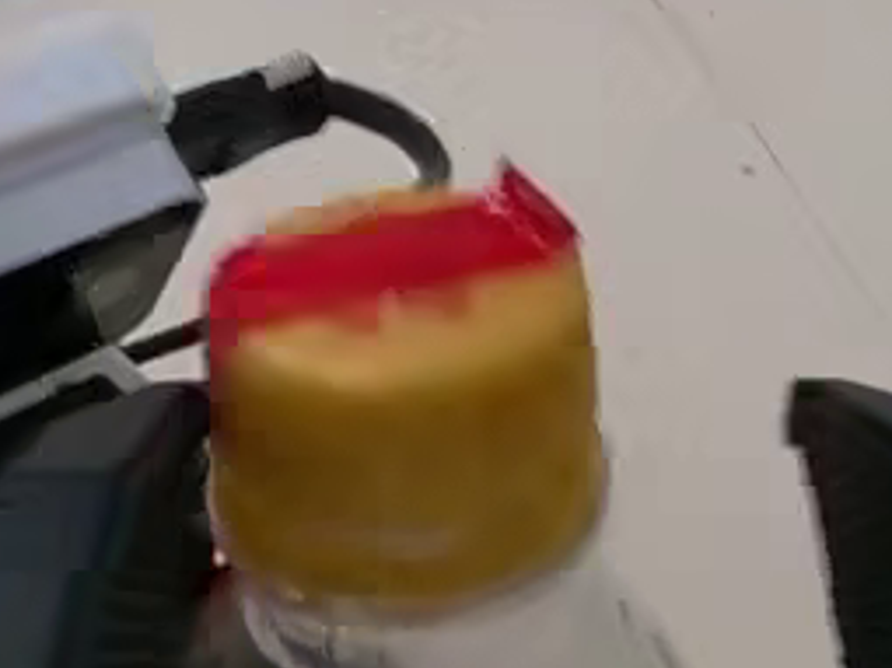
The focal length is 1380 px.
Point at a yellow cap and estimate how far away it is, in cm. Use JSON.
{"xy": [404, 428], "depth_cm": 9.2}
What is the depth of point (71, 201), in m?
0.156
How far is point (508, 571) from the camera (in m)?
0.098
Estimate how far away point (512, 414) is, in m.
0.094
